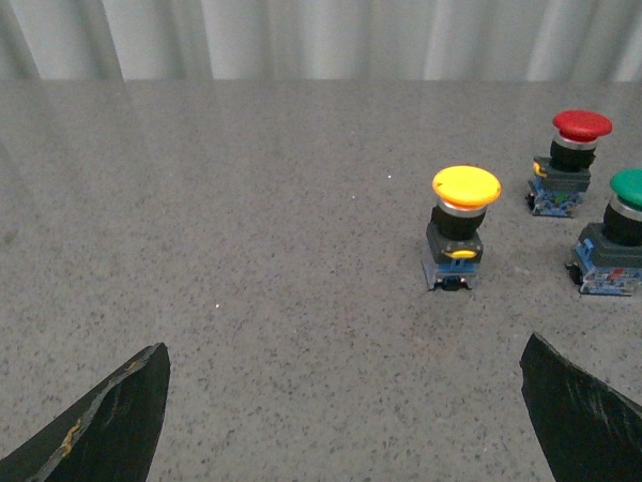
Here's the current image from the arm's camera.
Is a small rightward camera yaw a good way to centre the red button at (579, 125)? yes
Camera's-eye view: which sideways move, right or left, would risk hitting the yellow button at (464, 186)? right
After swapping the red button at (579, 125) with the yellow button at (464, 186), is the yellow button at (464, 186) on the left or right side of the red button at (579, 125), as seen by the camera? right
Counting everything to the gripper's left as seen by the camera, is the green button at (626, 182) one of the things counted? no
